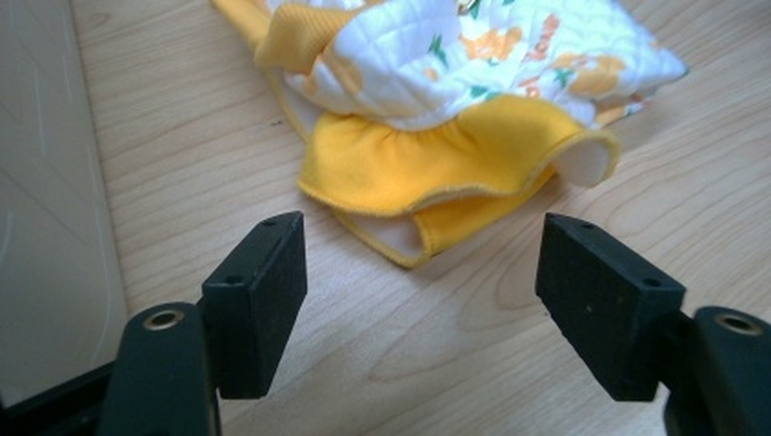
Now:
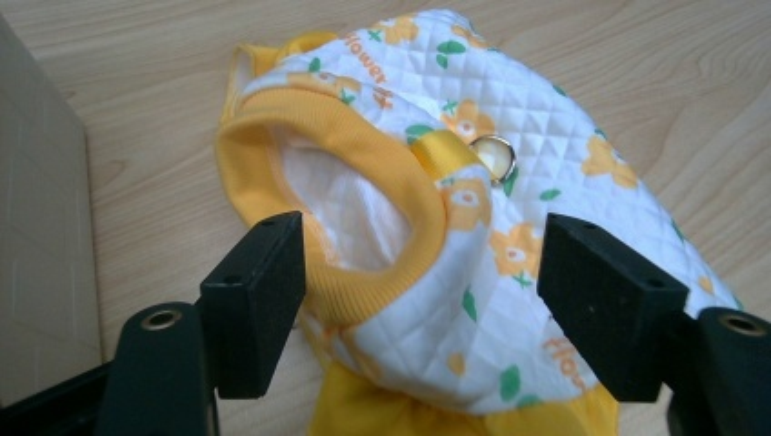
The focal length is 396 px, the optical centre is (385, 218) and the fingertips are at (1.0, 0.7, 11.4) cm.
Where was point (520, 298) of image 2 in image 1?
[489, 70]
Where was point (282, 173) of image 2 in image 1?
[263, 2]
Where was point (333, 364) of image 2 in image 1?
[320, 118]
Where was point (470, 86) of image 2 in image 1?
out of view
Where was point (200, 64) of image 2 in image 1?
out of view
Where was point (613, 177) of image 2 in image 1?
out of view
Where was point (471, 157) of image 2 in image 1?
out of view
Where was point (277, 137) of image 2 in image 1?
out of view
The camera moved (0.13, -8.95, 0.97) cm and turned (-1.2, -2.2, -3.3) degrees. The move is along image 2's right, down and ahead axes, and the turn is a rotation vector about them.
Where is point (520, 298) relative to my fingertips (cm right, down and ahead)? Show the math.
Same point in image 1: (489, 70)
Lens distortion: small
Without the rotation = (489, 70) rotated by (1.2, 2.2, 3.3) degrees = (515, 66)
Parallax in y = 66 - 298 = -232 px
Pixels from centre = 66 - 218 = -152 px
Depth = (focal length * move down - pixels from centre * move ahead) / parallax = (396 * (-8.95) - (-152) * 0.97) / (-232) = (-3544.2 - (-147.44)) / (-232) = -3396.76 / (-232) = 14.6 cm
Right of the camera = (x - centre x) * depth / focal length = (520 - 385) * 14.6 / 396 = 5.0 cm
Down from the camera = (y - centre y) * depth / focal length = (298 - 218) * 14.6 / 396 = 2.9 cm
Offset = (right, down, depth) - fingertips = (5.0, 2.9, 14.6) - (1.0, 0.7, 11.4) = (4.0, 2.2, 3.2) cm
Between the fingers? no
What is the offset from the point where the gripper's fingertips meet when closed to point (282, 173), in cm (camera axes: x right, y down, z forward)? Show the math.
Same point in image 1: (263, 2)
Lens distortion: small
Without the rotation = (263, 2) rotated by (1.2, 2.2, 3.3) degrees = (291, -13)
Parallax in y = -13 - 173 = -186 px
Pixels from centre = -13 - 218 = -231 px
Depth = (focal length * move down - pixels from centre * move ahead) / parallax = (396 * (-8.95) - (-231) * 0.97) / (-186) = (-3544.2 - (-224.07)) / (-186) = -3320.13 / (-186) = 17.9 cm
Right of the camera = (x - centre x) * depth / focal length = (282 - 385) * 17.9 / 396 = -4.7 cm
Down from the camera = (y - centre y) * depth / focal length = (173 - 218) * 17.9 / 396 = -2.0 cm
Offset = (right, down, depth) - fingertips = (-4.7, -2.0, 17.9) - (1.0, 0.7, 11.4) = (-5.7, -2.7, 6.5) cm
Between the fingers? no
